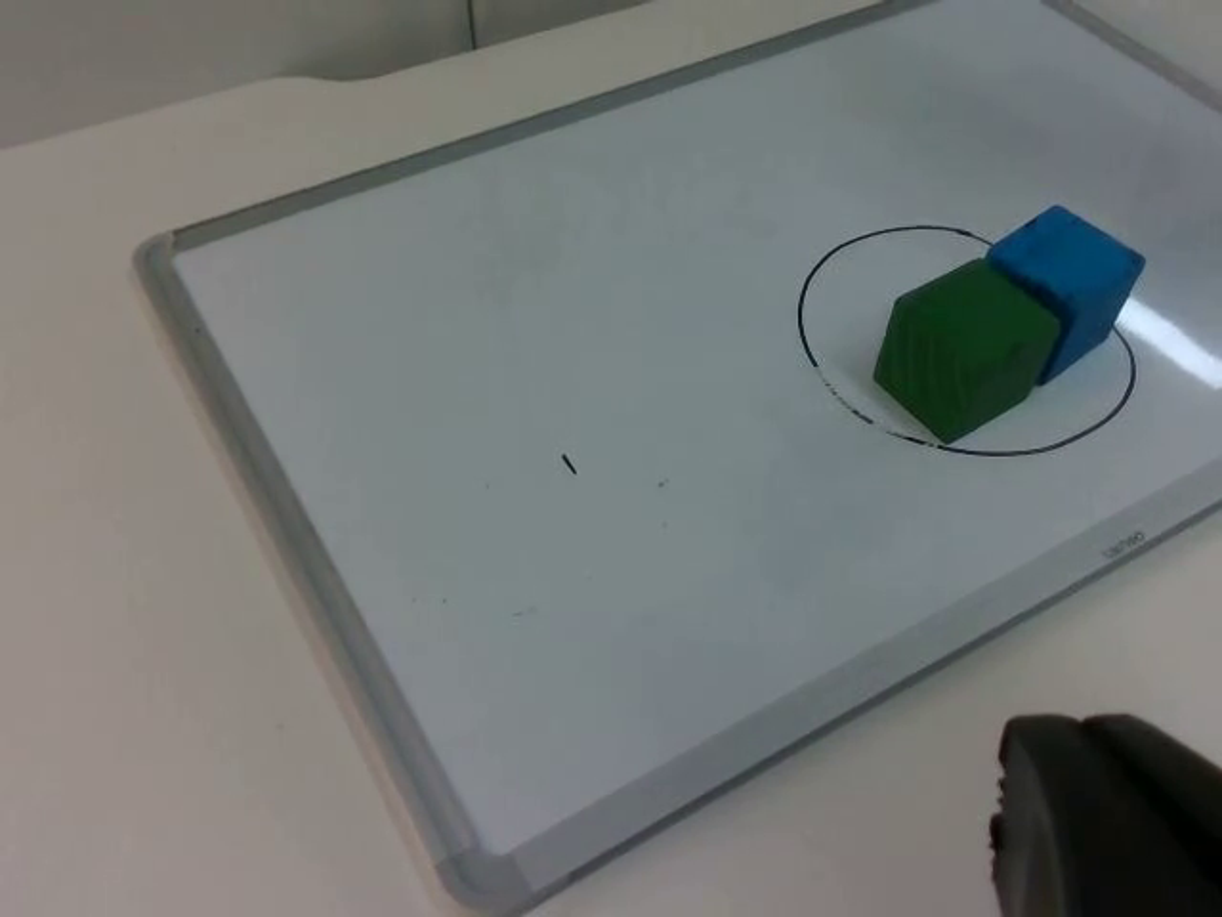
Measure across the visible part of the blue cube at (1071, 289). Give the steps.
Physical size ~ 6.5 cm
Edges: (1028, 224), (1104, 339)
Size in pixels = sqrt((1104 - 1028)**2 + (339 - 224)**2) = 138 px
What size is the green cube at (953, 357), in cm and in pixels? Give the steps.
Physical size ~ 6.8 cm
Edges: (908, 408), (1018, 286)
Size in pixels = sqrt((1018 - 908)**2 + (408 - 286)**2) = 164 px
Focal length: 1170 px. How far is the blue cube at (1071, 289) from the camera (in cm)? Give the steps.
Depth = focal length * physical size / size in pixels = 1170 * 6.5 / 138 = 55.1 cm
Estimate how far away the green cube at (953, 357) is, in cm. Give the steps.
Depth = focal length * physical size / size in pixels = 1170 * 6.8 / 164 = 48.5 cm
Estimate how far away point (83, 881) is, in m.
0.39
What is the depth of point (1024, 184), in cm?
63.5
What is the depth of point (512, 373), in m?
0.54
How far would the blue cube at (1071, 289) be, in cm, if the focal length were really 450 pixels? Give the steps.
Depth = focal length * physical size / size in pixels = 450 * 6.5 / 138 = 21.2 cm
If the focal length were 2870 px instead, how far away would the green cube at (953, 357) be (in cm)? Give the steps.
Depth = focal length * physical size / size in pixels = 2870 * 6.8 / 164 = 119.0 cm
